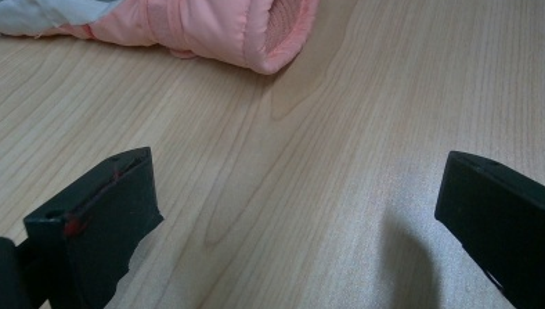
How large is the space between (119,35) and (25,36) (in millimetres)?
68

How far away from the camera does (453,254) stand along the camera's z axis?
101 mm

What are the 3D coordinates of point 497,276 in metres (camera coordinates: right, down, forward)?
(0.053, 0.029, 0.071)

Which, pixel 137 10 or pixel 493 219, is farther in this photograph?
pixel 137 10

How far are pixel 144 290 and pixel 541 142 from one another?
0.160 metres

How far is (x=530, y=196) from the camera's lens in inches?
2.46

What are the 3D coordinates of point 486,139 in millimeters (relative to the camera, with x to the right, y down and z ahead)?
(87, -6, 122)

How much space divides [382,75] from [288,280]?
0.332 ft

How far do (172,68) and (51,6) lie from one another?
67 mm

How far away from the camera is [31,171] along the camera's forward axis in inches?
4.85

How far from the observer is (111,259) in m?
0.069

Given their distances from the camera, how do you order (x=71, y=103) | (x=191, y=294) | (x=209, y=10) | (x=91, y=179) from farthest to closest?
(x=71, y=103)
(x=209, y=10)
(x=191, y=294)
(x=91, y=179)

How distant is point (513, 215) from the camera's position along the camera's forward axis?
0.214 feet

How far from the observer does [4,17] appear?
155 mm

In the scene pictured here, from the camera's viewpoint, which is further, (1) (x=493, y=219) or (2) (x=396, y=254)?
(2) (x=396, y=254)

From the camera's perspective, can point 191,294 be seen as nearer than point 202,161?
Yes

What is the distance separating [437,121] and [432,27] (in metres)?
0.062

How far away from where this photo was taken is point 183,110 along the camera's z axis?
0.136 m

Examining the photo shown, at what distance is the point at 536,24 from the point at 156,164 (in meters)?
0.199

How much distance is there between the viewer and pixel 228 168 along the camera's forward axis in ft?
0.394

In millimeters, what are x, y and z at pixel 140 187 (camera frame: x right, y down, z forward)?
(-36, 9, 81)

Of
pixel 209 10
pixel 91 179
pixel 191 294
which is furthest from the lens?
pixel 209 10

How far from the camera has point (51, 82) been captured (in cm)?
14.9
